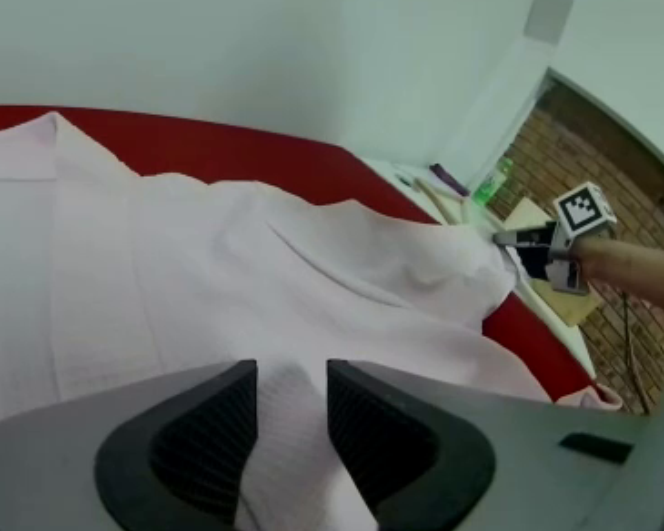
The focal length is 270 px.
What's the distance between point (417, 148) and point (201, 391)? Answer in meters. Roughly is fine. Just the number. 0.91
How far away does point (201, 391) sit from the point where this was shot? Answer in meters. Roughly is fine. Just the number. 0.07
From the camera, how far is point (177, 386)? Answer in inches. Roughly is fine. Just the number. 3
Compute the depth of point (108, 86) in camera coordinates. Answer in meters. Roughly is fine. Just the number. 0.17
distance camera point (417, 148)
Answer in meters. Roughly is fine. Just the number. 0.82
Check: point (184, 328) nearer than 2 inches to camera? no
